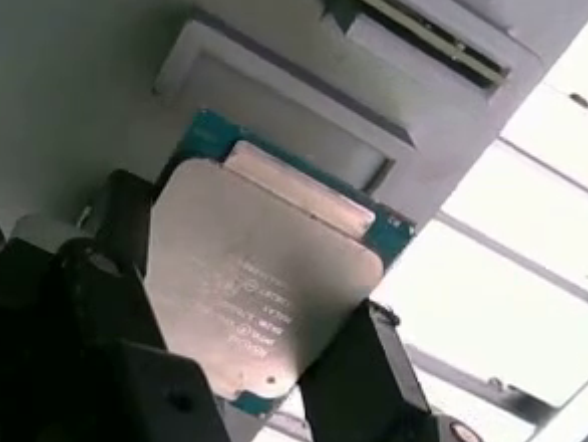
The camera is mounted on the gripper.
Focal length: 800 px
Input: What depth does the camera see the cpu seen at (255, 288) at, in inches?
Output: 5.7 in
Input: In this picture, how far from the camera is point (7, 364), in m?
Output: 0.101 m
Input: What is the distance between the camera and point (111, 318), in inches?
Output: 3.7 in
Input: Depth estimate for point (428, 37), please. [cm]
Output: 15.2 cm
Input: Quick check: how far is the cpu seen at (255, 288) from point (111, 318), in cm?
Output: 5.2 cm
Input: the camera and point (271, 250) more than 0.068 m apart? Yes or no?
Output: yes
